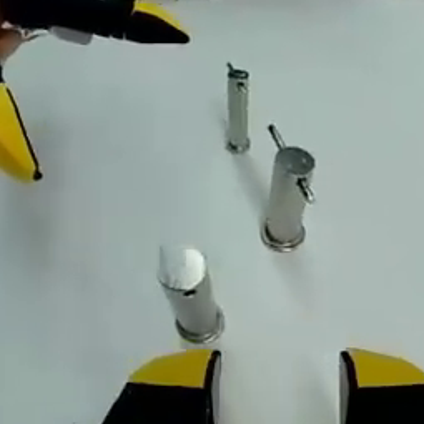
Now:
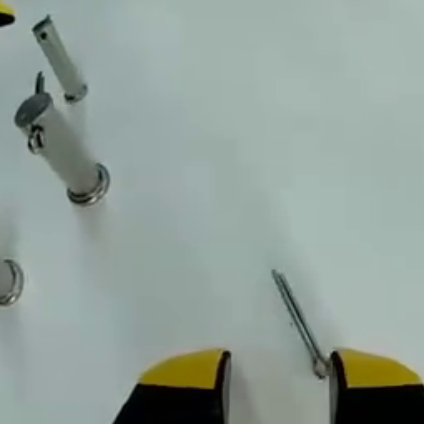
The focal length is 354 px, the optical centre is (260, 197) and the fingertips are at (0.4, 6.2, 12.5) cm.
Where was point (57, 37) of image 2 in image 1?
[245, 90]
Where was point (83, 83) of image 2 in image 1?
[247, 136]
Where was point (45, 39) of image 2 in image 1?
[239, 88]
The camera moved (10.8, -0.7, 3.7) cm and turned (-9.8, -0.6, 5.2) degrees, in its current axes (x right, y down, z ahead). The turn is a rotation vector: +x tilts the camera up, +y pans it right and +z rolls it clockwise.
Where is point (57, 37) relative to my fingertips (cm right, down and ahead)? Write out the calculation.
Same point in image 1: (245, 90)
Lens distortion: too large to triangulate
Depth by eye ≈ 17.2 cm
Right of the camera ≈ -12.3 cm
Down from the camera ≈ -9.7 cm
From the fingertips = (right, down, depth) - fingertips = (-12.3, -9.7, 17.2) - (0.4, 6.2, 12.5) = (-12.7, -15.9, 4.7) cm
Between the fingers? no
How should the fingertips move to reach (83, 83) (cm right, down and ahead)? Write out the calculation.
Same point in image 1: (247, 136)
Lens distortion: too large to triangulate
Depth by eye ≈ 21.2 cm
Right of the camera ≈ -12.1 cm
Down from the camera ≈ -7.8 cm
From the fingertips = (right, down, depth) - fingertips = (-12.1, -7.8, 21.2) - (0.4, 6.2, 12.5) = (-12.5, -14.0, 8.7) cm
Between the fingers? no
